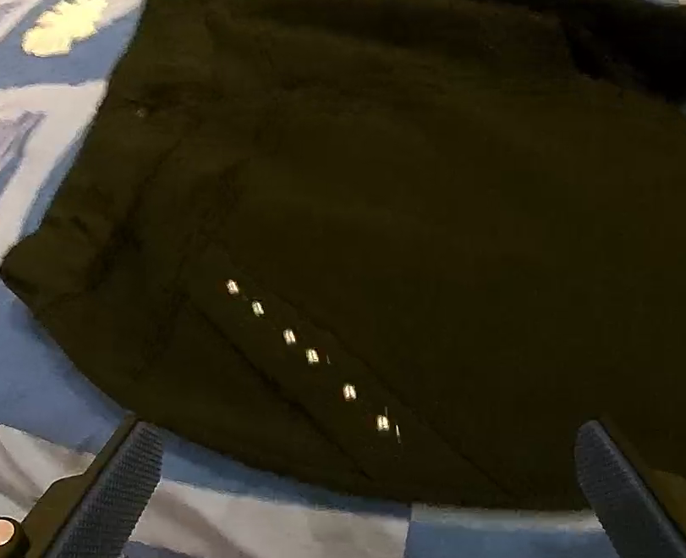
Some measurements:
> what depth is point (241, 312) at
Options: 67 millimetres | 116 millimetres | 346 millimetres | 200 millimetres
200 millimetres
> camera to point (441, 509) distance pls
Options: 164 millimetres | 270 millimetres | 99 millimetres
164 millimetres
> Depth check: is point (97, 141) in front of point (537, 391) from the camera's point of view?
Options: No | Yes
No
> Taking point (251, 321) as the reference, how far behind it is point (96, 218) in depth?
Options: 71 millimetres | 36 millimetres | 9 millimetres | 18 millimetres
36 millimetres
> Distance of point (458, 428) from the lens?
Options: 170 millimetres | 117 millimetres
170 millimetres
